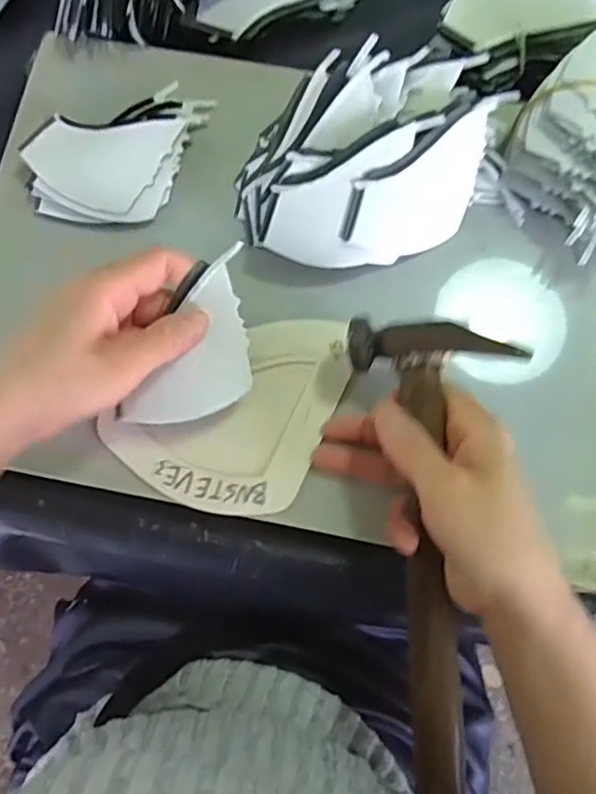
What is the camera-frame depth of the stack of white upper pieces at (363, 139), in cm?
35.0
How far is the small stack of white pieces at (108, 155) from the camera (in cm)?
37.0
